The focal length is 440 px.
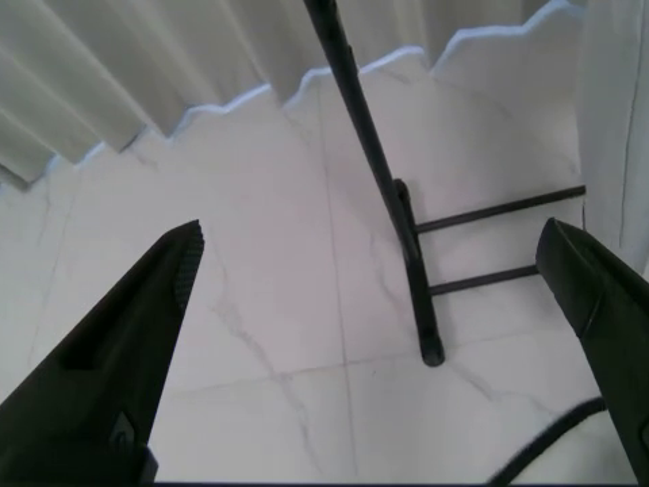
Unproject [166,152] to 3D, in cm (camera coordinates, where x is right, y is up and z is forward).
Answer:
(-45.4, 26.5, 128.1)

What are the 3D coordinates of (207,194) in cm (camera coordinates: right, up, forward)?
(-30.2, 12.9, 115.2)

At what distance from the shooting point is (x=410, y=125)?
1055mm

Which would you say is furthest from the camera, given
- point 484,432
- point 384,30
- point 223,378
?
point 384,30

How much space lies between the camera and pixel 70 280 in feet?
3.758

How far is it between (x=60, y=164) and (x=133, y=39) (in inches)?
21.12

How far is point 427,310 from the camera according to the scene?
2.631 feet

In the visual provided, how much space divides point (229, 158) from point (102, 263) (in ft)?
1.397

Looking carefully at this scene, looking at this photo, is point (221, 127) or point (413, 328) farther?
point (221, 127)

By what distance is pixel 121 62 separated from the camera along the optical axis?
1101mm

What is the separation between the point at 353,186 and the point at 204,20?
53.7cm

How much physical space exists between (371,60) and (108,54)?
2.161 ft

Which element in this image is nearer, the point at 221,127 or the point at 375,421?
the point at 375,421

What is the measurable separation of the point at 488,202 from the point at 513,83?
0.340 meters

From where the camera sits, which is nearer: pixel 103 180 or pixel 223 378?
pixel 223 378

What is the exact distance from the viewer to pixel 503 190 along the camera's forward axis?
2.950 ft

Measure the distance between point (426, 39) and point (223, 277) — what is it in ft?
2.517

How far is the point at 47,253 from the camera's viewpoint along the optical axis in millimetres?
1223

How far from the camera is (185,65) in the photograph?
115.9cm

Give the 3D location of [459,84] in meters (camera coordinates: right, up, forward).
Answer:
(0.335, 0.393, 1.071)

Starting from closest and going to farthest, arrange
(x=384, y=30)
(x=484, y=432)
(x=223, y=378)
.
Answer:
(x=484, y=432) → (x=223, y=378) → (x=384, y=30)

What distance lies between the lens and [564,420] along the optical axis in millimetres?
672

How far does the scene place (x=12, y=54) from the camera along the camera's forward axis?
1042mm
